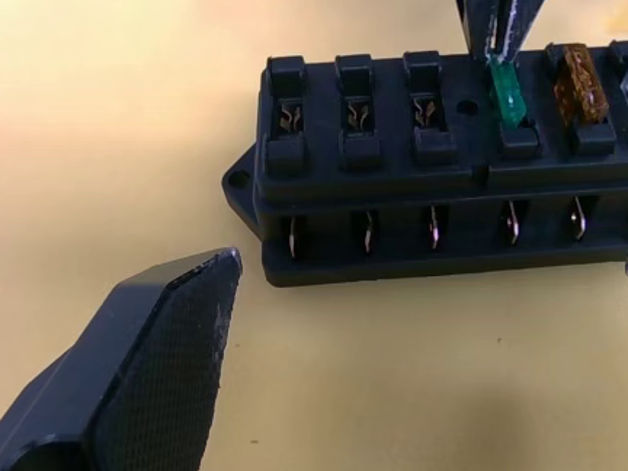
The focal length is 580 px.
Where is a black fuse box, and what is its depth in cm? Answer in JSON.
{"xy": [385, 169], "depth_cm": 12.6}
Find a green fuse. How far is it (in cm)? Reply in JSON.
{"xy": [505, 85], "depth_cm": 13.2}
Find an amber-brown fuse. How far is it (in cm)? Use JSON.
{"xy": [579, 93], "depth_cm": 13.0}
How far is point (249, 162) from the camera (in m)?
0.157
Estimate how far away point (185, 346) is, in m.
0.078
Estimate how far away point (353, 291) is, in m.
0.146
